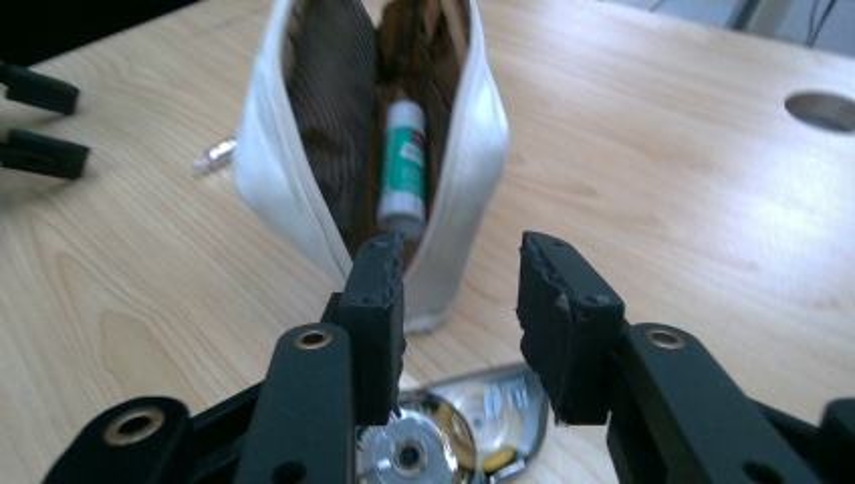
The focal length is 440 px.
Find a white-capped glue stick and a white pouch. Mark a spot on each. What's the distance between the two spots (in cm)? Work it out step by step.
White-capped glue stick: at (402, 182), depth ≈ 22.8 cm
White pouch: at (426, 65), depth ≈ 24.2 cm
Offset across the image ≈ 6.8 cm
Depth offset = 24.2 - 22.8 = 1.4 cm
Distance = √(offset across the image² + depth offset²) = √(6.8² + 1.4²) = 6.9 cm
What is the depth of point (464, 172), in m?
0.14
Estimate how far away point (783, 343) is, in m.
0.19
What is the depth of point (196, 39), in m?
0.41
